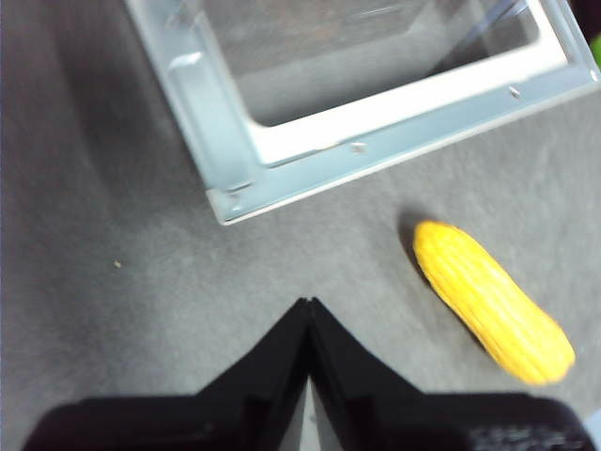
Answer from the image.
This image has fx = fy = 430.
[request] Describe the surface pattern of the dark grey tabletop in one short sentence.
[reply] It is a mottled dark grey with lighter, cloudy patches.
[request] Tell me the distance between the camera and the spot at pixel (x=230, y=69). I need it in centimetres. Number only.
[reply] 26.4
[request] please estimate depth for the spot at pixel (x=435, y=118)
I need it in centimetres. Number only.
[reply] 25.0
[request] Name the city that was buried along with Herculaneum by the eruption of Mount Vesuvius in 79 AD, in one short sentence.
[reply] The city of Pompeii was buried along with Herculaneum.
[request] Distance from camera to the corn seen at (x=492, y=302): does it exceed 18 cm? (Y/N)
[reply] Y
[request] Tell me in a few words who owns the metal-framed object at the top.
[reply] Can't tell from the photo.
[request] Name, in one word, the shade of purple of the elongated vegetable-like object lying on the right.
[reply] Yellow
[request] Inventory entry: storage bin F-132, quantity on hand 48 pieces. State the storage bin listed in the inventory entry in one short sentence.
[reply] The storage bin listed is F-132.
